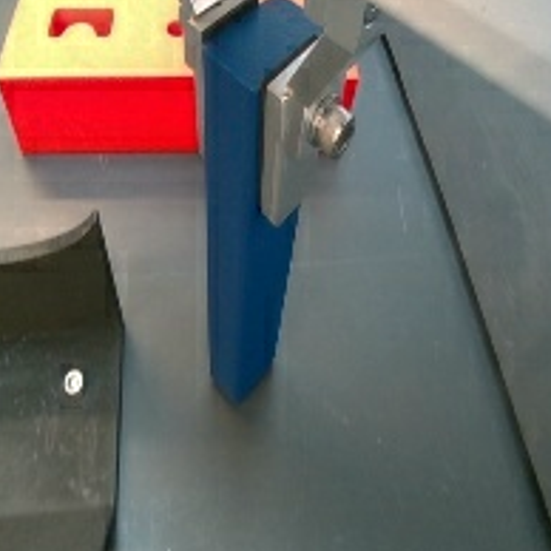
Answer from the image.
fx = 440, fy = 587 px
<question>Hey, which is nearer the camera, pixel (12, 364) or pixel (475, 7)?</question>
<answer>pixel (475, 7)</answer>
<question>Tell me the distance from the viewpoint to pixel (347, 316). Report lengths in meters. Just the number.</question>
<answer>0.268</answer>
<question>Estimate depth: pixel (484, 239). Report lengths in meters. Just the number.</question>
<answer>0.281</answer>
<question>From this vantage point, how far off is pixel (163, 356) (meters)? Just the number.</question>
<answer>0.243</answer>
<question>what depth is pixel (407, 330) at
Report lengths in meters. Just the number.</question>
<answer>0.268</answer>
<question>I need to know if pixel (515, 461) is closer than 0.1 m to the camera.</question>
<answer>No</answer>
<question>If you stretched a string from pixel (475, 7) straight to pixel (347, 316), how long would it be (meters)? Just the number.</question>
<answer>0.207</answer>
